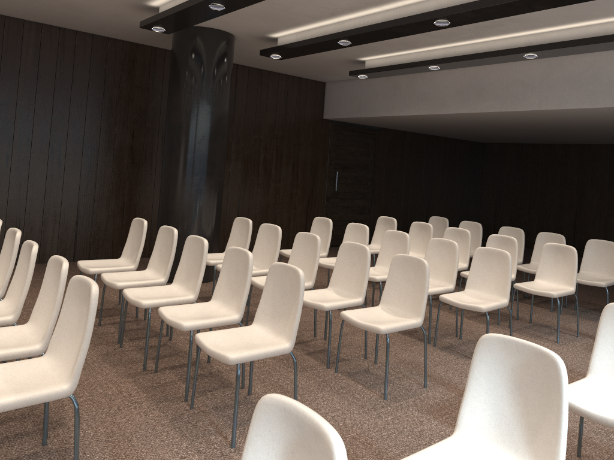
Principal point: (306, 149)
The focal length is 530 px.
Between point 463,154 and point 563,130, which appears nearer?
point 563,130

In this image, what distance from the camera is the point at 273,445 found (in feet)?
4.66

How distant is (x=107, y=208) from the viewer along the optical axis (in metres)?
7.46

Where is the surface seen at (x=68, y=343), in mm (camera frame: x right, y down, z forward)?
(-1174, 959, 2589)

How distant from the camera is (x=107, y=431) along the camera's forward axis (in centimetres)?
287

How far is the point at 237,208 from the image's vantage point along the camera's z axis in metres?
8.82

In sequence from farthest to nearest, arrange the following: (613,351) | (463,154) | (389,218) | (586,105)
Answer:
(463,154) → (389,218) → (586,105) → (613,351)

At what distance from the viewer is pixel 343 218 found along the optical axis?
34.1 feet

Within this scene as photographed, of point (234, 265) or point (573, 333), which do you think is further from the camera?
point (573, 333)

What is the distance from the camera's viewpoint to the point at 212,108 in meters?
6.51

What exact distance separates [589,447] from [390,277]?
64.4 inches

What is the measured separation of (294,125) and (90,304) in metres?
7.27

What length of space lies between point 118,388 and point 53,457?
2.67ft

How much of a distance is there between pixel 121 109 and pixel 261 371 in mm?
4905

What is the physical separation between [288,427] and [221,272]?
2.61 metres

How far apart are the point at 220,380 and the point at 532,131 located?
25.5 feet

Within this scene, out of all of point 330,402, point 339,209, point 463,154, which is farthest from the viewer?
point 463,154

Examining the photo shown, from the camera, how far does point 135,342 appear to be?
4270mm

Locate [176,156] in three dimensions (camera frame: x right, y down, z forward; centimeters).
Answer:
(-160, 9, 643)

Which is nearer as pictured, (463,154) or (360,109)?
(360,109)

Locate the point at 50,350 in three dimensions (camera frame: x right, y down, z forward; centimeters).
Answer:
(-129, 101, 264)

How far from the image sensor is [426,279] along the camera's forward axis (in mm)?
3864

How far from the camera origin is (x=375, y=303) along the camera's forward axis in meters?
6.10
